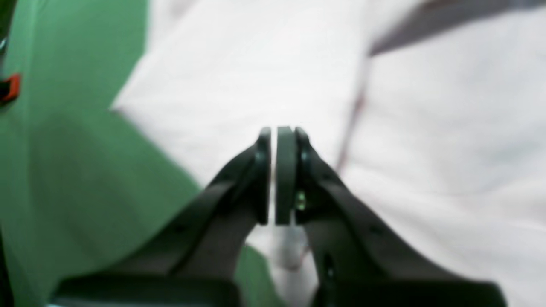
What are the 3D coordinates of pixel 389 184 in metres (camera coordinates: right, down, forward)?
(0.061, 0.016, 0.127)

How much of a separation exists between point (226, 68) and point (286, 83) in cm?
5.0

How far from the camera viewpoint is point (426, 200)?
0.394 ft

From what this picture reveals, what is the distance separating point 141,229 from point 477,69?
9.70 inches

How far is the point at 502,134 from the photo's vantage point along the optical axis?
11.1cm

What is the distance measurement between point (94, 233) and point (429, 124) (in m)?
0.275

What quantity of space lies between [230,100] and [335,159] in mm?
85

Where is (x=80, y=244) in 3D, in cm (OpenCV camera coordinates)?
(-18.4, 8.3, 21.4)

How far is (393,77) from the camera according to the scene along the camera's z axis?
12.9 cm

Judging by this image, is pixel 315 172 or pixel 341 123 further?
pixel 341 123

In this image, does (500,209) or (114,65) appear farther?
(114,65)

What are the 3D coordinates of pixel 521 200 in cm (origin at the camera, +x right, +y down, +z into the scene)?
(11.4, 2.1, 10.6)

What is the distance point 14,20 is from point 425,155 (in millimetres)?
469

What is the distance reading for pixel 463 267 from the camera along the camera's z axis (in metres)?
0.113

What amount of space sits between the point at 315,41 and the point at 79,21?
258 millimetres

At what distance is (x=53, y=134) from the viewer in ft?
0.791

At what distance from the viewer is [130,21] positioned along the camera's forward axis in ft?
0.694

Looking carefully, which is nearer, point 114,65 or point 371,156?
point 371,156

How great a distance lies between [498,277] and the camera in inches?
4.22

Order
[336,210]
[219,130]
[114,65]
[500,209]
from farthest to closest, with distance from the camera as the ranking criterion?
[114,65] → [219,130] → [500,209] → [336,210]

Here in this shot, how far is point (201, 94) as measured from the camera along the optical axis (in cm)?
17.7

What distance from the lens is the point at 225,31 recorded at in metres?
0.173

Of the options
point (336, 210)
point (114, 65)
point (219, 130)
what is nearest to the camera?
point (336, 210)
